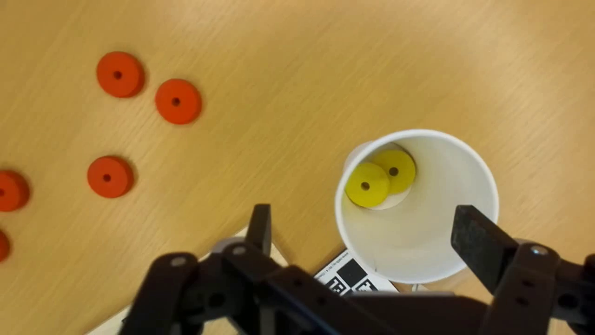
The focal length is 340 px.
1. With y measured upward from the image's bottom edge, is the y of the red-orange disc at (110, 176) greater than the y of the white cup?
Yes.
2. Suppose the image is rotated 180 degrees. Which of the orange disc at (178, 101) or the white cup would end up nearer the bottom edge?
The orange disc.
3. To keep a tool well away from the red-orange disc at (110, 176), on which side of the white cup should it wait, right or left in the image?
Right.
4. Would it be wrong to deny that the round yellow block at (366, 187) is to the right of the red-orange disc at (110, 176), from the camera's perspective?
Yes.
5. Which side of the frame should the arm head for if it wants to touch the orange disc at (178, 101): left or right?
Left.
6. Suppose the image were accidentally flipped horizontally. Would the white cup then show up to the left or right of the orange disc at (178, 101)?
Left.
